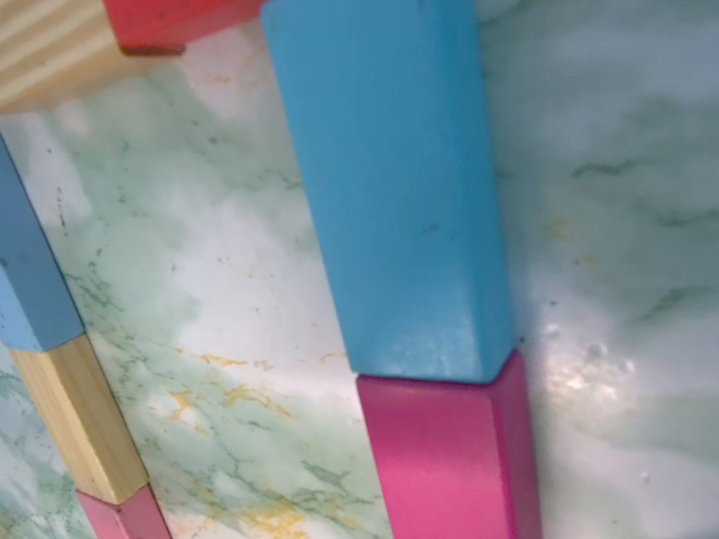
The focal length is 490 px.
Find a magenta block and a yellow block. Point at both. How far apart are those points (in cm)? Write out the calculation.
Magenta block: pixel (451, 435), depth: about 8.3 cm
Yellow block: pixel (66, 380), depth: about 15.6 cm
Gap in the image plane: about 11.2 cm
Depth gap = 15.6 - 8.3 = 7.3 cm
Total distance = sqrt(gap in the image plane^2 + depth gap^2) = sqrt(11.2^2 + 7.3^2) = 13.4 cm
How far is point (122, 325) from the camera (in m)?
0.147
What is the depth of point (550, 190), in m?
0.074
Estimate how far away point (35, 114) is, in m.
0.127
